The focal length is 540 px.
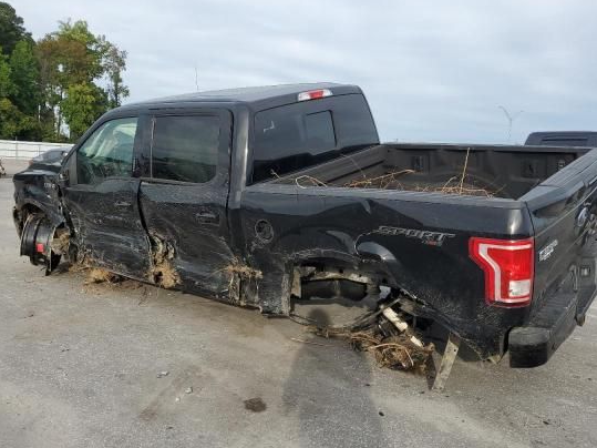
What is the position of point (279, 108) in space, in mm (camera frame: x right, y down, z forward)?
(-150, -931, 4385)

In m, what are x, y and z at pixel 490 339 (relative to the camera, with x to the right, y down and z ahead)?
(1.08, 0.65, 2.99)

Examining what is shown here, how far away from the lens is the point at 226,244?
4136 millimetres

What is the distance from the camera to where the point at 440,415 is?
3.28 metres

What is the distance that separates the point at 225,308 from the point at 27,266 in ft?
10.2

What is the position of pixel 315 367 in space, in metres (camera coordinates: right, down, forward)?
(0.12, 1.06, 3.97)

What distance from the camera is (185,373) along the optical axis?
3.89 metres

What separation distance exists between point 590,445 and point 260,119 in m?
3.06

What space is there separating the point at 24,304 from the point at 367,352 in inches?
136

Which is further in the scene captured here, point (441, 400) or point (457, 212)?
point (441, 400)

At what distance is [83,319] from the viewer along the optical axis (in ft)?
16.3

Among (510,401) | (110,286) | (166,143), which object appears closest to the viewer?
(510,401)

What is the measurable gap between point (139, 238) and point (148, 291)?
1.12 m

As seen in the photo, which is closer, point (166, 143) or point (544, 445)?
point (544, 445)

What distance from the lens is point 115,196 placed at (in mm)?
4921

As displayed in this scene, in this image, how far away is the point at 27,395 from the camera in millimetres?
3575

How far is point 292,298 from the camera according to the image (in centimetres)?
402

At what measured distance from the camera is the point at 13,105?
174ft

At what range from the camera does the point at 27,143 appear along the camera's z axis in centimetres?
3654

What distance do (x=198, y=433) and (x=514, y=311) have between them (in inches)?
75.1

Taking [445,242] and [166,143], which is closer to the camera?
[445,242]

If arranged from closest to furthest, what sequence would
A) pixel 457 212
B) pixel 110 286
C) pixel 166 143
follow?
pixel 457 212 < pixel 166 143 < pixel 110 286

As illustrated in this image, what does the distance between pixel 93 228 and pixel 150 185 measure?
1085 millimetres
